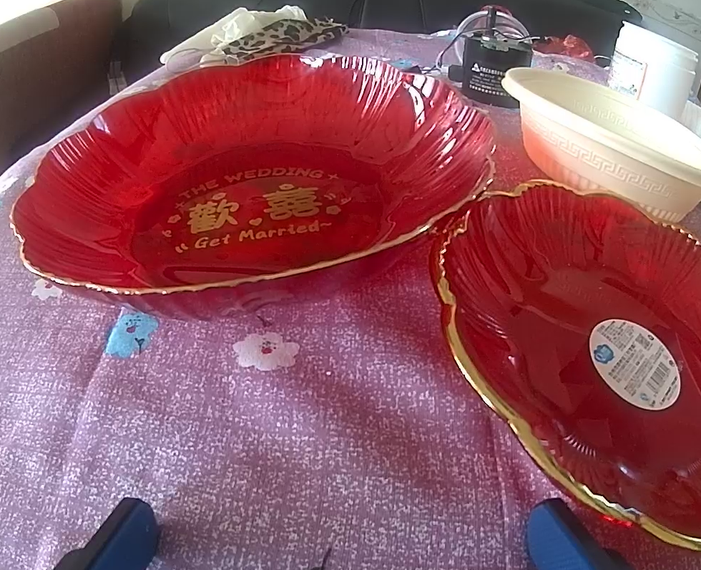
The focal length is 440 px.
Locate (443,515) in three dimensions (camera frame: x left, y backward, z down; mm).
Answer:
(-25, -102, 59)

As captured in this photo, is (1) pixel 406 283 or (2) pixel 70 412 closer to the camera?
(2) pixel 70 412

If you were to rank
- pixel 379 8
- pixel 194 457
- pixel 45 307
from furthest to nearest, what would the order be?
pixel 379 8
pixel 45 307
pixel 194 457

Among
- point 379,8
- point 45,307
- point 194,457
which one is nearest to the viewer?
point 194,457

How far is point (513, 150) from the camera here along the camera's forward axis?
10.41 inches

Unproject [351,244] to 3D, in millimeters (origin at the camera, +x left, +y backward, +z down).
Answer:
(0, -183, -17)

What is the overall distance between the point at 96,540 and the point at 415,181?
18.4cm

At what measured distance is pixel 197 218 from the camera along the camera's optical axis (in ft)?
0.654

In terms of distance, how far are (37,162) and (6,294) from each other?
0.153 metres

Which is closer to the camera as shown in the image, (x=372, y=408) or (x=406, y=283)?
(x=372, y=408)

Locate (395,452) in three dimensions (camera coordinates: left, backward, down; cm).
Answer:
(-1.3, -11.6, 4.6)

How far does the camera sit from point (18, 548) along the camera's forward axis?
0.280 feet

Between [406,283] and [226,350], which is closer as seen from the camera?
[226,350]

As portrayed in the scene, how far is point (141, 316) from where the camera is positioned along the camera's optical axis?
15.4 centimetres

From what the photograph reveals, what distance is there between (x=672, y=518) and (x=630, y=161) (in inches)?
5.82

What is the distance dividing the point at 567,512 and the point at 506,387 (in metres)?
0.039

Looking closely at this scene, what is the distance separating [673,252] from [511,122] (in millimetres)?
180

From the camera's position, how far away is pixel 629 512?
7.4cm

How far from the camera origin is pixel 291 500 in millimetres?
105

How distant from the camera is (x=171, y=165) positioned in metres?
0.226

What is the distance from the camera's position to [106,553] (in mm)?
69

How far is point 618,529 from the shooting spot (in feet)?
0.311

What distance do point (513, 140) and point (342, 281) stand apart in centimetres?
21.7
